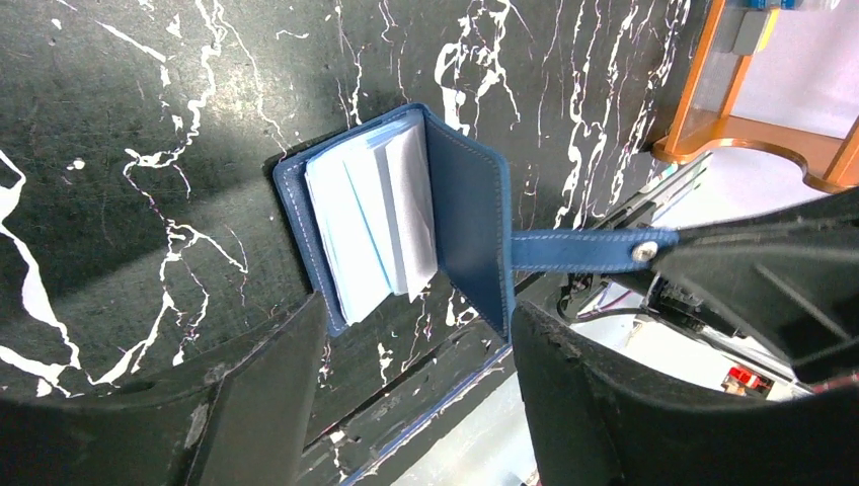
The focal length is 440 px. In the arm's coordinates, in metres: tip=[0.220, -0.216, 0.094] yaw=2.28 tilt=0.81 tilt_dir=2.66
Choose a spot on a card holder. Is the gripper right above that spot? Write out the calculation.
Card holder: pixel (484, 250)
Where the gripper would land: (300, 219)
Offset right in the picture: about 0.055 m
Offset up in the picture: about -0.014 m
Picture right, in the arm's axes = (cos(yaw), sin(yaw)) = (cos(2.28), sin(2.28)) = (-0.651, 0.759)
Picture up, in the arm's axes = (-sin(yaw), cos(yaw)) = (-0.759, -0.651)
Move = offset right * picture right + offset up * picture up = 0.055 * (-0.651, 0.759) + (-0.014) * (-0.759, -0.651) = (-0.025, 0.051) m
Target = tip + move = (0.220, -0.216) + (-0.025, 0.051) = (0.195, -0.165) m
Length of the move = sqrt((-0.025)^2 + 0.051^2) = 0.057 m
Lined up (within 0.02 m)? 0.057 >= 0.02, so no
